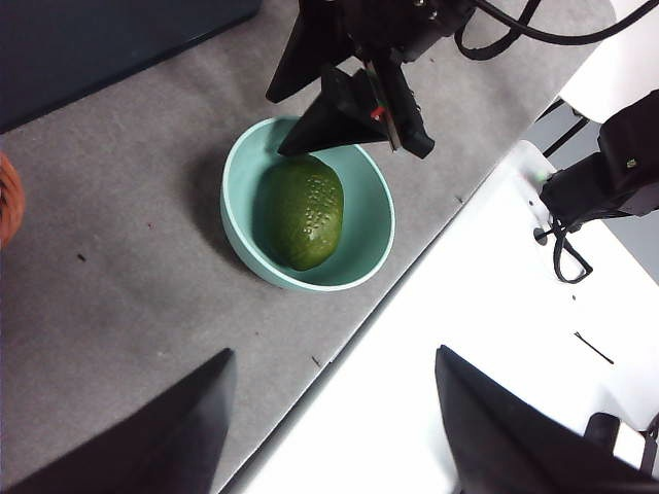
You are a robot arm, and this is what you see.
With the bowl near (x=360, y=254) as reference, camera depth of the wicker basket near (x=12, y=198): closer.
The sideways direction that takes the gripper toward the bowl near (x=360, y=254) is right.
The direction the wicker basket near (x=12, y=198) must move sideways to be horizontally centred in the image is right.
